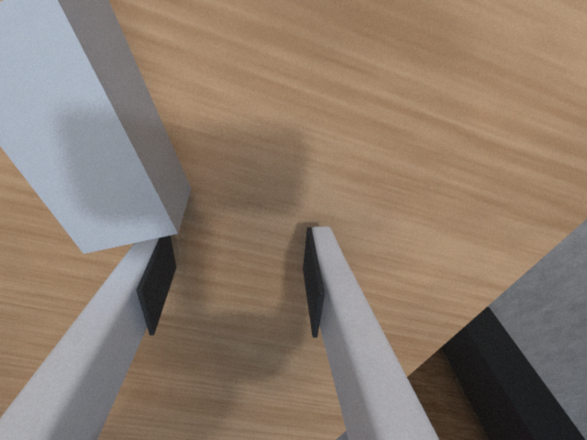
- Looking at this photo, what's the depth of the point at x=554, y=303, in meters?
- 1.391 metres.
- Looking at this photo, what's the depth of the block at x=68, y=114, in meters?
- 0.082 metres.
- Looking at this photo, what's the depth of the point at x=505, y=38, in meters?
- 0.116 metres.
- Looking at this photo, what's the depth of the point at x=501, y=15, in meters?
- 0.111 metres.
